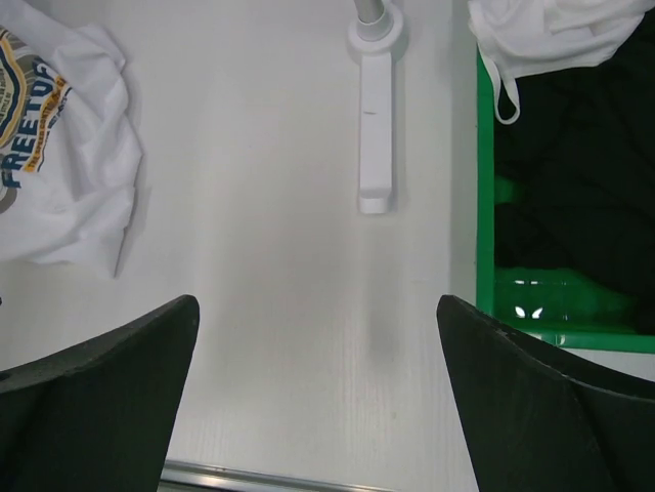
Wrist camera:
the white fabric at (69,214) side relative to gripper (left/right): Left.
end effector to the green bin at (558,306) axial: 90 mm.
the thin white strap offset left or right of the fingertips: 151 mm to the right.
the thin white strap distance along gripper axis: 225 mm.
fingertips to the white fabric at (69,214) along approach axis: 205 mm.
